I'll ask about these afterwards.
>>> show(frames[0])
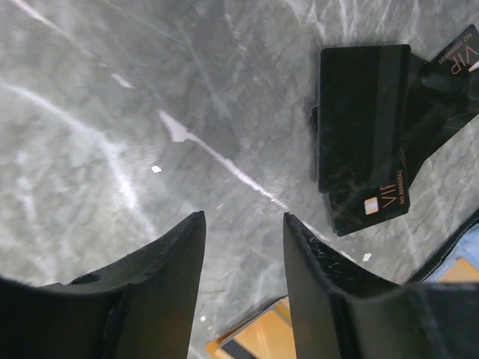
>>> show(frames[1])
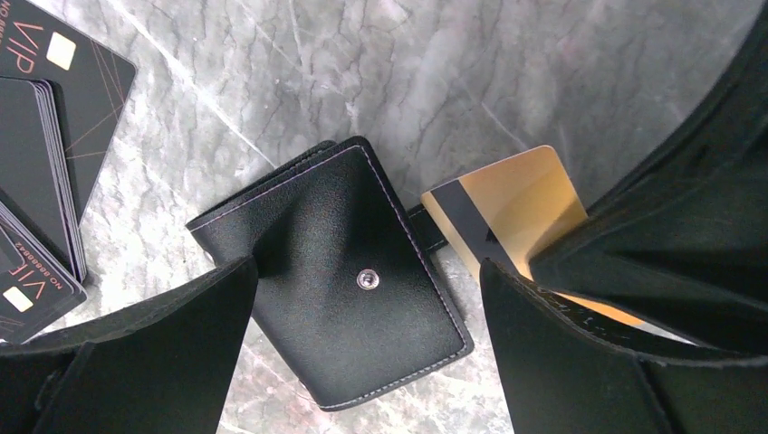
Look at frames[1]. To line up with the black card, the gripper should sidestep left.
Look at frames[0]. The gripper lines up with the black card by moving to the right.
